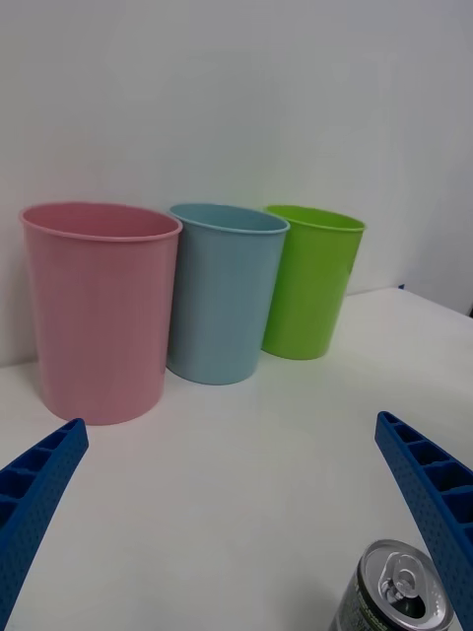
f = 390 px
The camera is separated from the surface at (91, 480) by 0.379m.
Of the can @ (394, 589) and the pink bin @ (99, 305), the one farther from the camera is the pink bin.
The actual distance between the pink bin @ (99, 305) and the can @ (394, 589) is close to 0.326m.
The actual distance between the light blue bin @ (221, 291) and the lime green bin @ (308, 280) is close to 0.161m.
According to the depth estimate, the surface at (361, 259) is 0.920m from the camera.
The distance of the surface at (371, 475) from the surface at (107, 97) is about 0.536m.
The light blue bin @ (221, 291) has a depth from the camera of 0.490m.
